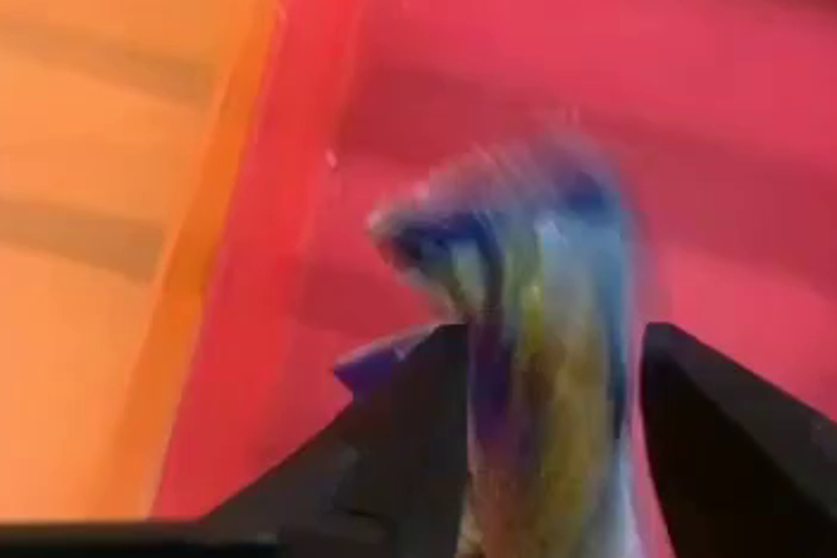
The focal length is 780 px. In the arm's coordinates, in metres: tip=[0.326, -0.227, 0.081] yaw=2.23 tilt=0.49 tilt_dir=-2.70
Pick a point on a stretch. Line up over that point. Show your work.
Stretch: pixel (540, 430)
Spot straight below the gripper: (551, 351)
Offset right in the image: about -0.002 m
Offset up in the image: about -0.011 m
Image right, in the arm's axes = (cos(yaw), sin(yaw)) = (cos(2.23), sin(2.23)) = (-0.612, 0.790)
Image up, in the arm's axes = (-sin(yaw), cos(yaw)) = (-0.790, -0.612)
Move = offset right * image right + offset up * image up = -0.002 * (-0.612, 0.790) + (-0.011) * (-0.790, -0.612) = (0.010, 0.005) m
New position = tip + move = (0.326, -0.227) + (0.010, 0.005) = (0.336, -0.222) m
Distance to move = sqrt(0.010^2 + 0.005^2) = 0.011 m
Lined up before moving (within 0.02 m)? 0.011 < 0.02, so yes
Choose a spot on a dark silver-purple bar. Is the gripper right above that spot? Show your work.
Dark silver-purple bar: pixel (535, 280)
Spot straight below the gripper: (551, 351)
Offset right in the image: about -0.002 m
Offset up in the image: about 0.010 m
Image right, in the arm's axes = (cos(yaw), sin(yaw)) = (cos(2.23), sin(2.23)) = (-0.612, 0.790)
Image up, in the arm's axes = (-sin(yaw), cos(yaw)) = (-0.790, -0.612)
Move = offset right * image right + offset up * image up = -0.002 * (-0.612, 0.790) + 0.010 * (-0.790, -0.612) = (-0.007, -0.008) m
New position = tip + move = (0.326, -0.227) + (-0.007, -0.008) = (0.319, -0.235) m
Distance to move = sqrt((-0.007)^2 + (-0.008)^2) = 0.011 m
Lined up (within 0.02 m)? 0.011 < 0.02, so yes
